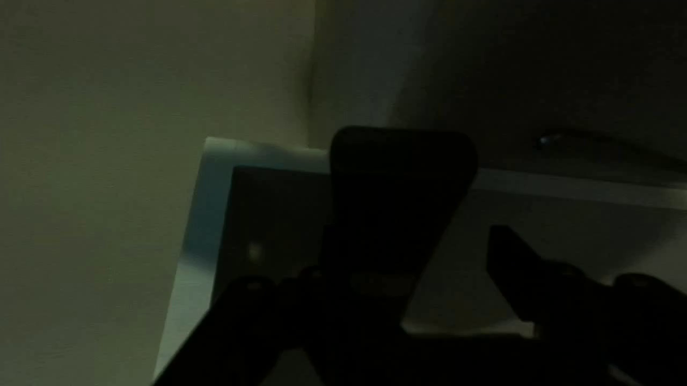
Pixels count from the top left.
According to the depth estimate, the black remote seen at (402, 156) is 127 millimeters from the camera.
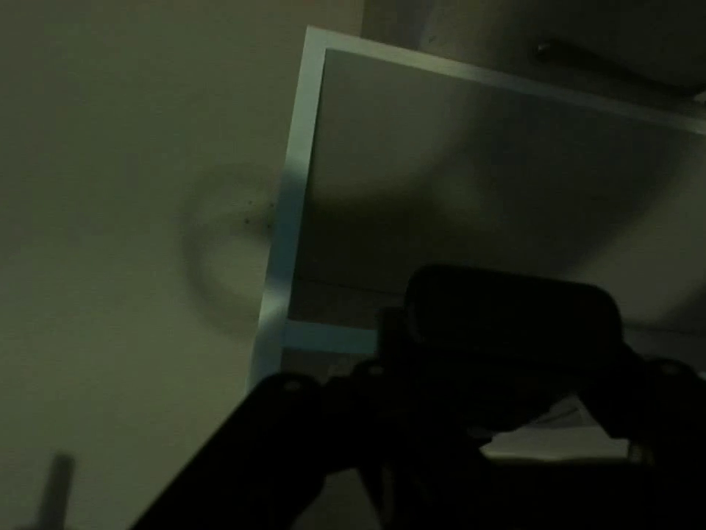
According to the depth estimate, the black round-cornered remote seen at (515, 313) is 130 millimeters from the camera.
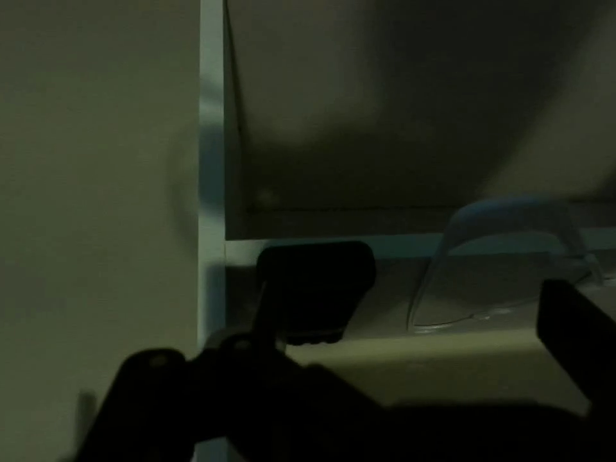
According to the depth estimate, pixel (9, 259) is 599 millimeters from the camera.
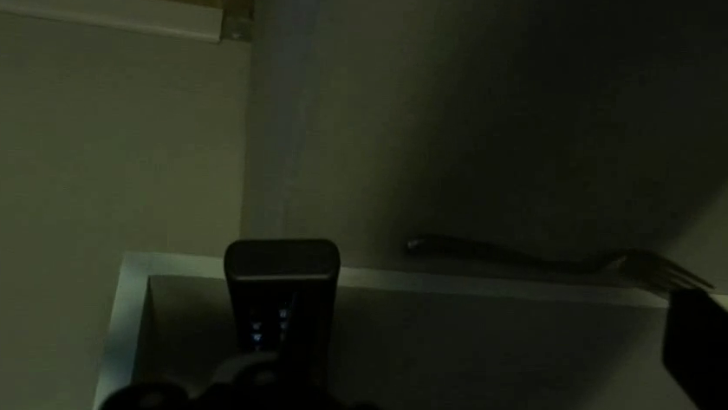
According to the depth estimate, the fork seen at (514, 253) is 335 millimeters from the camera.
